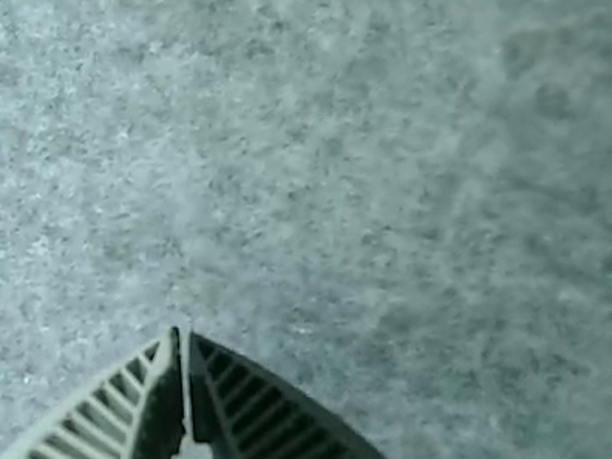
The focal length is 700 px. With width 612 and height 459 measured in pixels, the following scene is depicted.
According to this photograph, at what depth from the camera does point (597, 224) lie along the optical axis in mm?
136

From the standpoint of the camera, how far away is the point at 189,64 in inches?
5.41

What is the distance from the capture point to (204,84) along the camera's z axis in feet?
0.451

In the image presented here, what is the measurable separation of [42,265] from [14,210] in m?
0.012

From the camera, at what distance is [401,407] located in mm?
138

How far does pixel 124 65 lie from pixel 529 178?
81 mm

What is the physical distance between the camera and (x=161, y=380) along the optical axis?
109 mm

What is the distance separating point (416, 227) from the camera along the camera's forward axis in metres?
0.137

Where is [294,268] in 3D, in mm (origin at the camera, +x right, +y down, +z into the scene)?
(-2, 8, 138)

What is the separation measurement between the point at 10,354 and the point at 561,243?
0.367 feet

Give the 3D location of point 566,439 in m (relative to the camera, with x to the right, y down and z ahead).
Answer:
(0.050, 0.040, 0.138)

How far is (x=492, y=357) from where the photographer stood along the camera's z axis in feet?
0.452

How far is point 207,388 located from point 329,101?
61mm

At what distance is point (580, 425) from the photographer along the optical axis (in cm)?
13.8

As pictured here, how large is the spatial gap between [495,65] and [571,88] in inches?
0.56

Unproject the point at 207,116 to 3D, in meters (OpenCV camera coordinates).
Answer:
(-0.019, -0.022, 0.138)

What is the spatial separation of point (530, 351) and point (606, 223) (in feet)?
0.091

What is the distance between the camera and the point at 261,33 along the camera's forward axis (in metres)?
0.137
